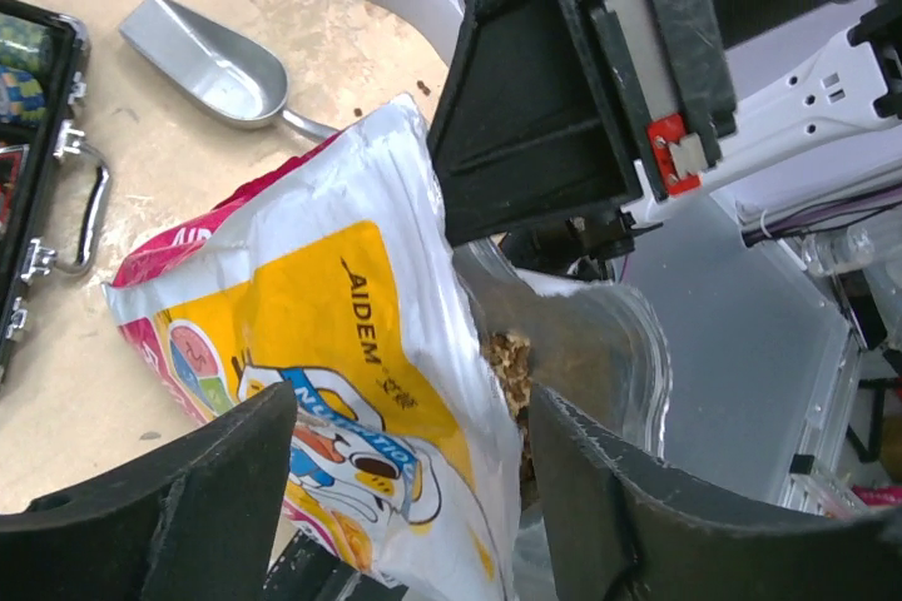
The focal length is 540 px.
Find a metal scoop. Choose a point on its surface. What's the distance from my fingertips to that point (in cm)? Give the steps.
Where the fingertips would meet: pixel (411, 393), depth: about 14.8 cm
Metal scoop: pixel (227, 71), depth: about 49.9 cm
Forward = object depth - fingertip depth = 49.9 - 14.8 = 35.1 cm
Right of the fingertips: about -19.1 cm
Down from the fingertips: about -24.2 cm
Straight-line distance = sqrt(forward^2 + right^2 + down^2) = sqrt(35.1^2 + (-19.1)^2 + (-24.2)^2) = 46.7 cm
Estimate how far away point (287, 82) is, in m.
0.49
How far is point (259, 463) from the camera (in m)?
0.11
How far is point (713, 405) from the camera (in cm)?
67.8
